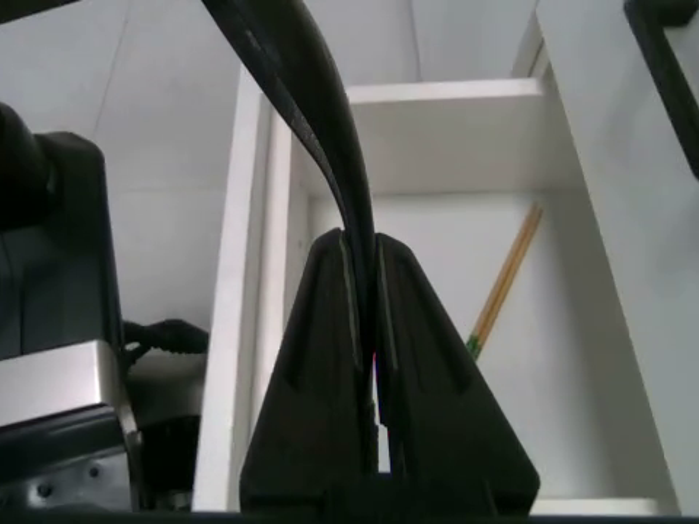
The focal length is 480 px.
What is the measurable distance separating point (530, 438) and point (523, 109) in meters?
0.269

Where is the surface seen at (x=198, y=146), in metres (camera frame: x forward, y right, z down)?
(0.995, -0.323, -0.249)

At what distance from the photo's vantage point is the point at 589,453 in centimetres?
38.8

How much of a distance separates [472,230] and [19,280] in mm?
408

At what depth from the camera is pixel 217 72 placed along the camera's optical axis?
108.6 centimetres

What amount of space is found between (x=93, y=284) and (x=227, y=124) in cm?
72.8

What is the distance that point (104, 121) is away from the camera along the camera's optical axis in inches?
41.36

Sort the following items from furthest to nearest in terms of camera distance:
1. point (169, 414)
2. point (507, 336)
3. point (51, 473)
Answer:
point (169, 414) > point (507, 336) > point (51, 473)

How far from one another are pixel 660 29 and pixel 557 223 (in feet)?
0.985

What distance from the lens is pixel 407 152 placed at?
43.5 cm

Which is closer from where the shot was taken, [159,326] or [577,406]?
[577,406]

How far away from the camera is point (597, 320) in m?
0.434

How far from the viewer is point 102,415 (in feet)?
1.070

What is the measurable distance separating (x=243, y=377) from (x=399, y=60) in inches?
37.15

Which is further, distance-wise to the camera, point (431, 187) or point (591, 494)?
point (431, 187)

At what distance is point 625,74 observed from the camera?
0.830ft

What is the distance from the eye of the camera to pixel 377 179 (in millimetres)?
468

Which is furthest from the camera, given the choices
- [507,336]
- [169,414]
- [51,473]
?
[169,414]

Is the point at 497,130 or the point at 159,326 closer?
the point at 497,130

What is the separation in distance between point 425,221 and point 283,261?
0.685 ft

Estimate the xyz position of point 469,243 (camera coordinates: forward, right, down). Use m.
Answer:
(0.473, 0.118, -0.018)

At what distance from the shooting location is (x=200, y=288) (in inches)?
33.39

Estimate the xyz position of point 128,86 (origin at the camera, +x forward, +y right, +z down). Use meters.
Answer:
(1.090, -0.525, -0.419)
